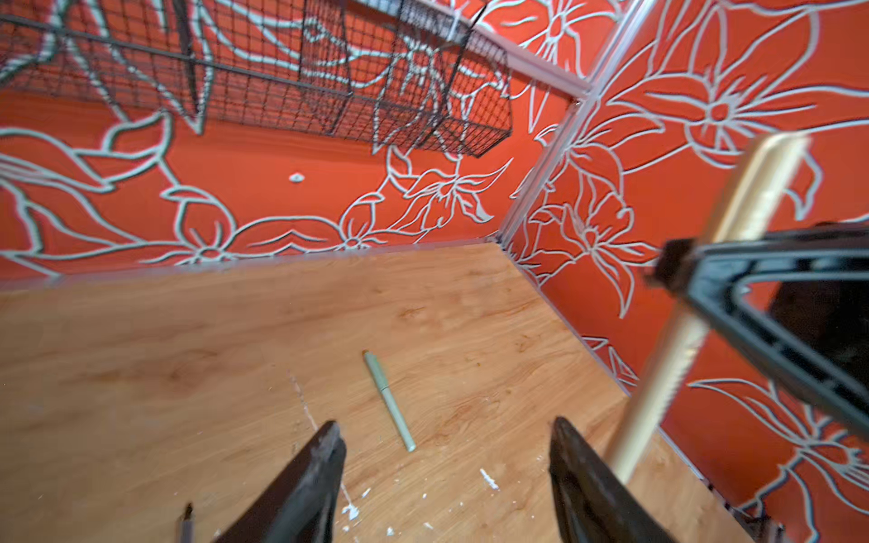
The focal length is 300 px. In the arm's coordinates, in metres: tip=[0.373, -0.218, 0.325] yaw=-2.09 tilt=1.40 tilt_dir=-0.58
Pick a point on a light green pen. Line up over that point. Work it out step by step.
Light green pen: pixel (372, 363)
Where the gripper would land: below the picture
Gap right in the picture: about 0.008 m
Gap up in the picture: about 0.227 m
Picture right, in the arm's axes = (cos(yaw), sin(yaw)) = (cos(-2.09), sin(-2.09)) = (-0.496, -0.868)
Picture up, in the arm's axes = (-sin(yaw), cos(yaw)) = (0.868, -0.496)
Move = gap right * picture right + gap up * picture up = 0.008 * (-0.496, -0.868) + 0.227 * (0.868, -0.496) = (0.193, -0.120) m
Goal = tip + move = (0.373, -0.218) + (0.193, -0.120) = (0.566, -0.338) m
Length of the move = sqrt(0.193^2 + (-0.120)^2) = 0.227 m
Lined up to begin with (within 0.02 m)? 0.227 >= 0.02, so no
